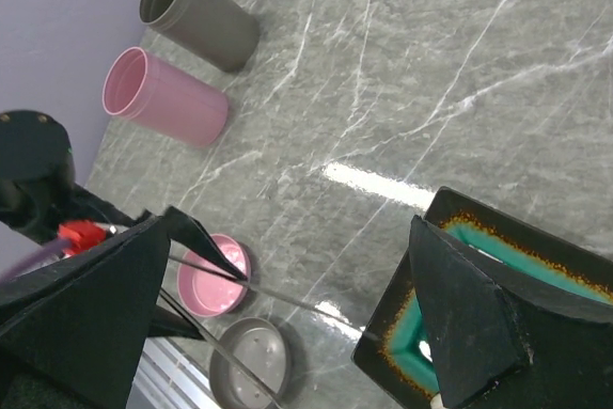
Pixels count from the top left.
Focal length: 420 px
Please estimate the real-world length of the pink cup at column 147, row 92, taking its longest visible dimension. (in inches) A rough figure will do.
Roughly 7 inches
